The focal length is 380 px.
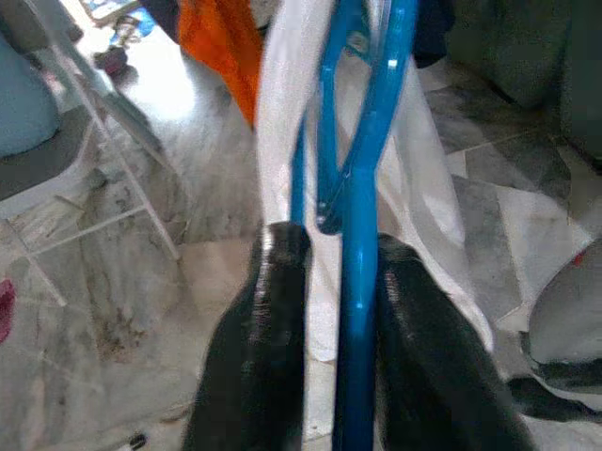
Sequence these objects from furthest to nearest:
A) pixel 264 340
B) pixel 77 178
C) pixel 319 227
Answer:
pixel 77 178 > pixel 319 227 > pixel 264 340

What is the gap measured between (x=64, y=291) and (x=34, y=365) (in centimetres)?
22.1

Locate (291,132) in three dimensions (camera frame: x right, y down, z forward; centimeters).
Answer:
(-0.5, -3.7, 15.5)

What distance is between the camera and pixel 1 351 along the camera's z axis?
3.620ft

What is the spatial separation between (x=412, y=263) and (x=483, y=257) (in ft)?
2.91

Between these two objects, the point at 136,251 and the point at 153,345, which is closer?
the point at 153,345

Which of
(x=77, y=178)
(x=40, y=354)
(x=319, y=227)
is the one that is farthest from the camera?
(x=40, y=354)

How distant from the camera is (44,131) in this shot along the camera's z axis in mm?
986

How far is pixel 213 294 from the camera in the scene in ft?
3.31

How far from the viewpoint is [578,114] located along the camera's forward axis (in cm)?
83.3

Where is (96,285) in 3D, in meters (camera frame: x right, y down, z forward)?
(-0.628, 0.184, 1.148)

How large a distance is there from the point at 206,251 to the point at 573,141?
0.99 m

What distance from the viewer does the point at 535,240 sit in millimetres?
856

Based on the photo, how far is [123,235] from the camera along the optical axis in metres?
1.24

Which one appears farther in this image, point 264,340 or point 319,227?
point 319,227

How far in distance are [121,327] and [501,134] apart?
1160mm

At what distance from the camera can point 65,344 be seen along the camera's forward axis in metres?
1.05

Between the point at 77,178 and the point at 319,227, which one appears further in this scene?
the point at 77,178

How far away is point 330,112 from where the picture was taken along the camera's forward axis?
0.15 m

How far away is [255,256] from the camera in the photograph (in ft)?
0.26

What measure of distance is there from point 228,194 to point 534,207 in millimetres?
881

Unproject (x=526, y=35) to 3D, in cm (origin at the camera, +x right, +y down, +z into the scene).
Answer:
(51.1, -43.4, 86.6)

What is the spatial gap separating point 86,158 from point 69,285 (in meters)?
0.49
